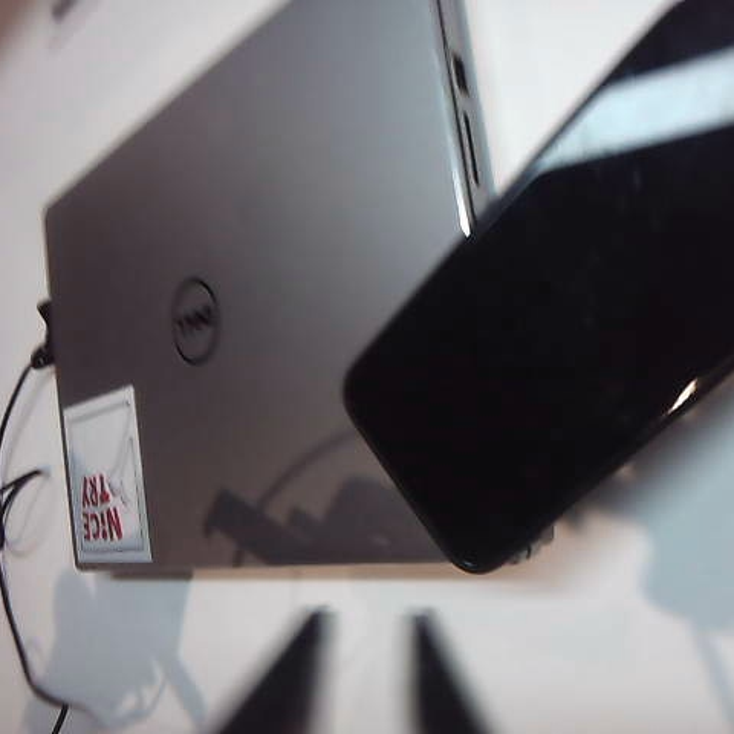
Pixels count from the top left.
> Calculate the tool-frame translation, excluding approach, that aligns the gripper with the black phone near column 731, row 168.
Right: 0.08m; up: 0.03m.
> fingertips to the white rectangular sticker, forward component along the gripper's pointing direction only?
0.22m.
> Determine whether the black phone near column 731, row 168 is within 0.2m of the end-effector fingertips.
Yes.
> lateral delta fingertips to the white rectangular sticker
Left: 0.18m.
